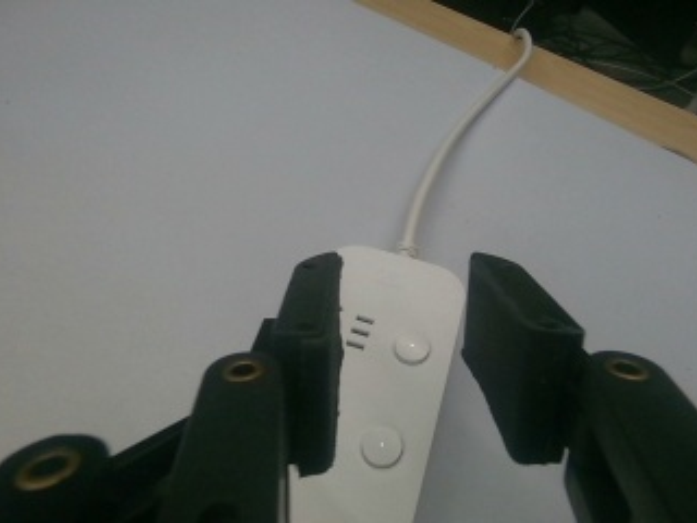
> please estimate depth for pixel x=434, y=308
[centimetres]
Looks like 20.4 centimetres.
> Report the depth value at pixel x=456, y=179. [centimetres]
It's about 30.5 centimetres away.
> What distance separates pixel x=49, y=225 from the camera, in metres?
0.272 metres from the camera.
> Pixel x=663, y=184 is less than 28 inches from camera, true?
Yes
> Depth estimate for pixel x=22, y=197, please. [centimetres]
Roughly 28.6 centimetres.
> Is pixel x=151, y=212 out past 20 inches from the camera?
No
